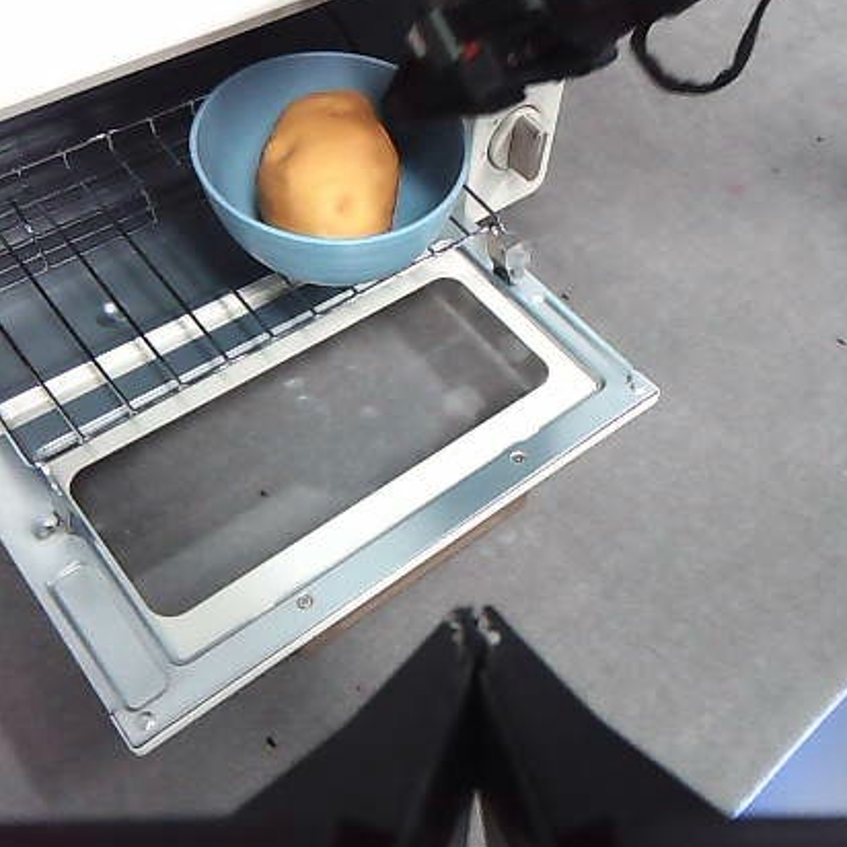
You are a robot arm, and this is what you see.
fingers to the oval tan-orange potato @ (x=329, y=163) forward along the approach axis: 0.315 m.
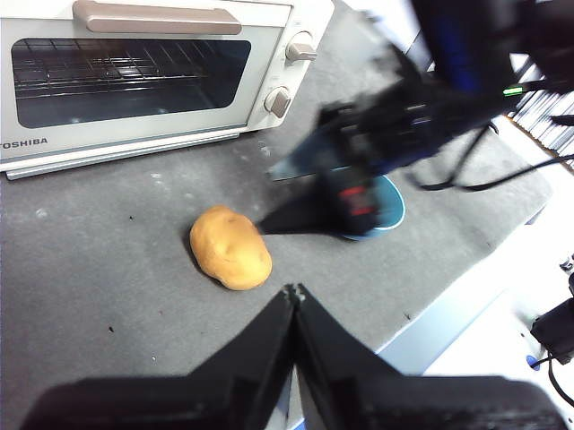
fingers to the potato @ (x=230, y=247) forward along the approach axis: 0.247 m.
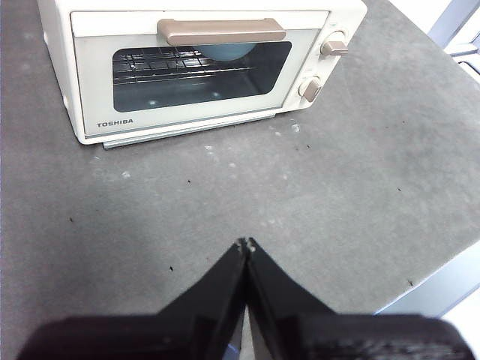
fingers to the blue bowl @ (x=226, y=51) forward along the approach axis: 0.327 m.
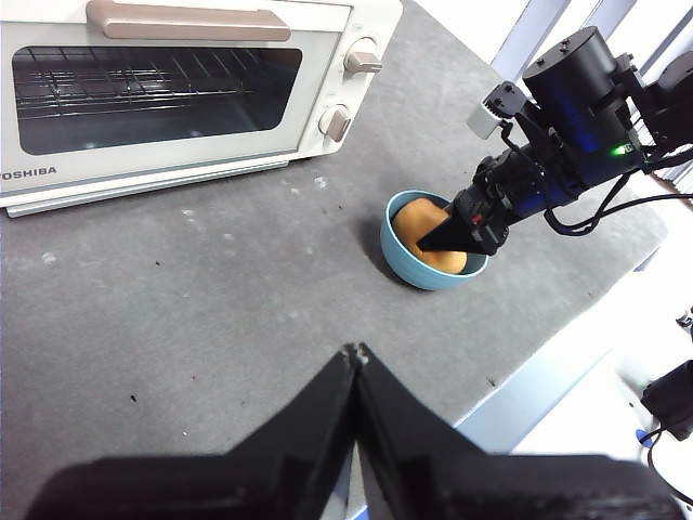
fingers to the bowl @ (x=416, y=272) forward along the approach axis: 0.349 m.
